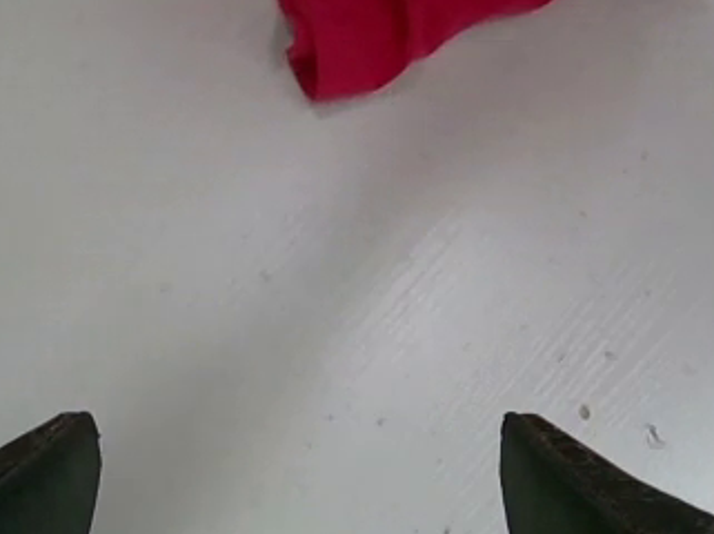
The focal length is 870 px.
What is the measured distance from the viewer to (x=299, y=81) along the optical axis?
37.1 centimetres

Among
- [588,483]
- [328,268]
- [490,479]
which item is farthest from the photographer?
[328,268]

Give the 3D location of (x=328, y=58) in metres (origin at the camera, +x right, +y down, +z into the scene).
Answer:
(-0.012, -0.084, 0.361)

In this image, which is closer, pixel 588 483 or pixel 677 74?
pixel 588 483

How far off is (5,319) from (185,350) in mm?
76

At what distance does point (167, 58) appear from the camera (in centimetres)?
37.6

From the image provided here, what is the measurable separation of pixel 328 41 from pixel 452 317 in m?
0.123

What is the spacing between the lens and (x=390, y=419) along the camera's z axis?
13.24 inches

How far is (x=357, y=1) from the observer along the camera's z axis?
0.368 metres

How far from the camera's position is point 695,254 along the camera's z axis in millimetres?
351

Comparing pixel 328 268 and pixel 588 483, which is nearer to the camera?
pixel 588 483

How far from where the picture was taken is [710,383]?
33.8cm

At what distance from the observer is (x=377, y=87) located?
366 millimetres

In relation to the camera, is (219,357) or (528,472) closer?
(528,472)

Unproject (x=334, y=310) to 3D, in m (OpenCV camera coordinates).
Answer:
(-0.009, 0.018, 0.347)

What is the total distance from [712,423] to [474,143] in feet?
0.474

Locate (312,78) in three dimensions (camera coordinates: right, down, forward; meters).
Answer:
(-0.019, -0.077, 0.365)

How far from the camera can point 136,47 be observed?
1.240 ft

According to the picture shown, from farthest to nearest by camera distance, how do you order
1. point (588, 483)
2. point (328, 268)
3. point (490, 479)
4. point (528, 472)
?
point (328, 268), point (490, 479), point (528, 472), point (588, 483)

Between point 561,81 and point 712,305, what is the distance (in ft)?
0.361

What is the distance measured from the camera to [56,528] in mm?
126

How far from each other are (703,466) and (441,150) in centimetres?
16.1

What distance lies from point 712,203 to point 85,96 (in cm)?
26.3
